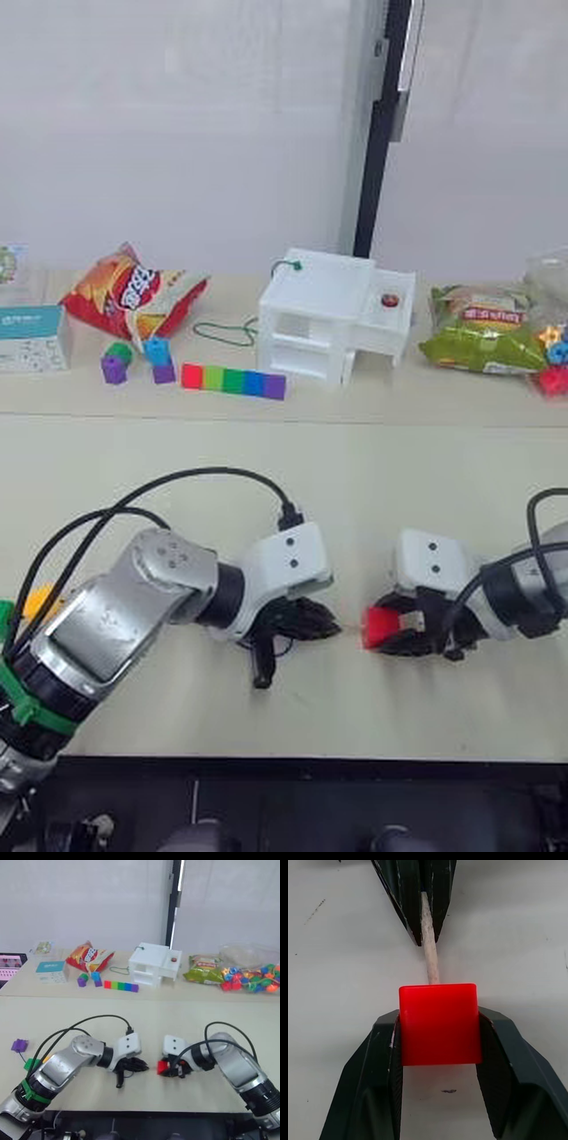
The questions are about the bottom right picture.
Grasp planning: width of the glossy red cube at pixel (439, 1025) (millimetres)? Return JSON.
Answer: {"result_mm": 28}
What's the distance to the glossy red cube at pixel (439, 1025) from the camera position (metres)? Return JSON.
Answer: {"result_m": 0.080}
